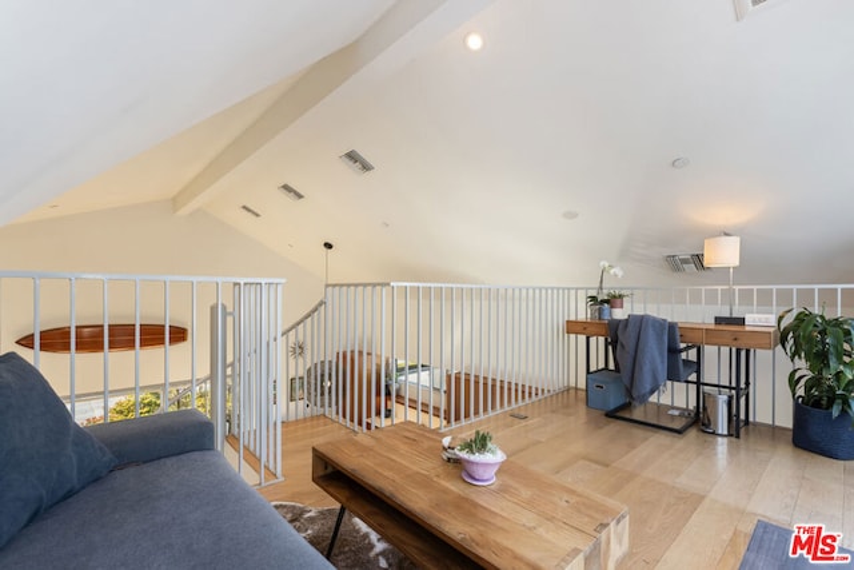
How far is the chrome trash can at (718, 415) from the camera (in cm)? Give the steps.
Endpoints: (716, 388), (716, 435)
Physical size ≈ 33.3 cm
Apparent size = 435 − 388 = 47 px
Focal length ≈ 390 px
Distance from the camera = focal length × physical size / apparent size = 390 × 33.3 / 47 = 276.3 cm
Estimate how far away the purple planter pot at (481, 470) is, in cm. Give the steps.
Endpoints: (457, 457), (506, 457)
Physical size ≈ 15.4 cm
Apparent size = 506 − 457 = 49 px
Distance from the camera = focal length × physical size / apparent size = 390 × 15.4 / 49 = 122.6 cm
